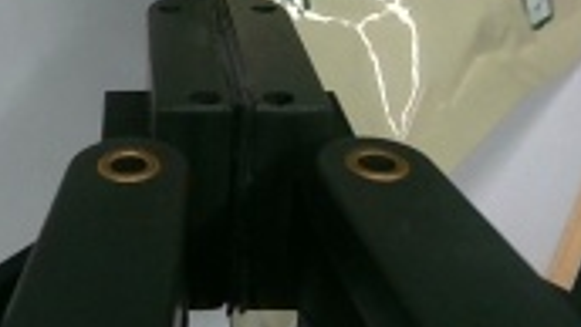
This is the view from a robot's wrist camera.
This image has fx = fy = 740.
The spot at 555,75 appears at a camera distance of 19 cm.
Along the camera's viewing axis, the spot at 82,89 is 15 cm out.
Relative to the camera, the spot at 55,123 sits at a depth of 15 cm.
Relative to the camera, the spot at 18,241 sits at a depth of 14 cm.
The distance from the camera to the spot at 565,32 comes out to 19 cm.
